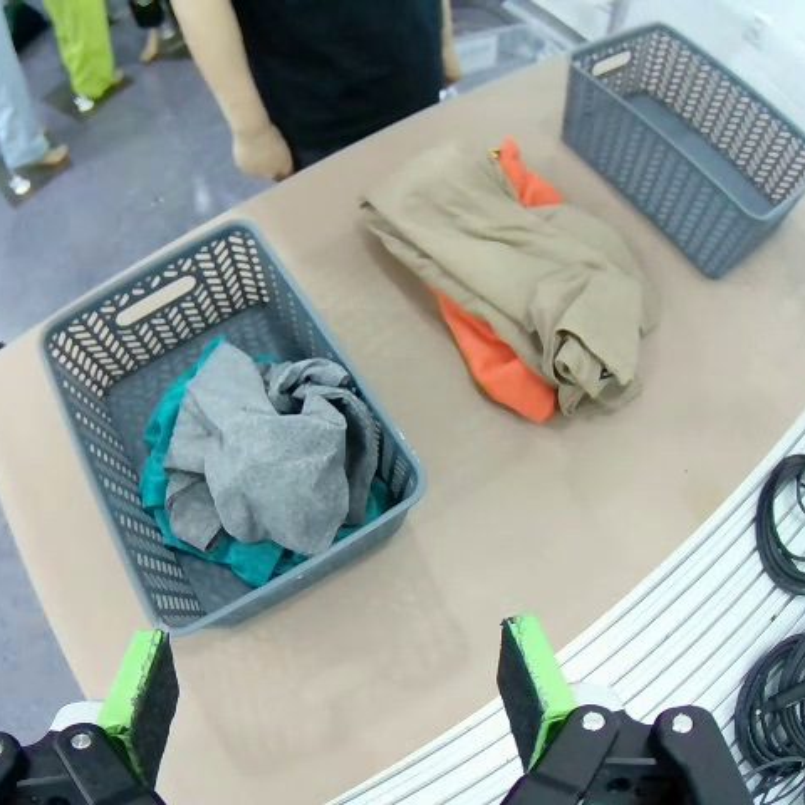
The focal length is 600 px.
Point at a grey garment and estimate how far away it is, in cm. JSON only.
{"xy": [257, 470], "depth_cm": 43.3}
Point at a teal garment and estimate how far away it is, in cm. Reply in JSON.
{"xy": [257, 562], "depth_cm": 50.8}
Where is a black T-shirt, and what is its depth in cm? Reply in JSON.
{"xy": [342, 67], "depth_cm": 71.1}
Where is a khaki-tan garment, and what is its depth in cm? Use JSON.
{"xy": [552, 277], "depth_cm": 50.5}
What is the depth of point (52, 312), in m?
1.731
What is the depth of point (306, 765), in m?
0.473
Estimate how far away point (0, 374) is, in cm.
64.1
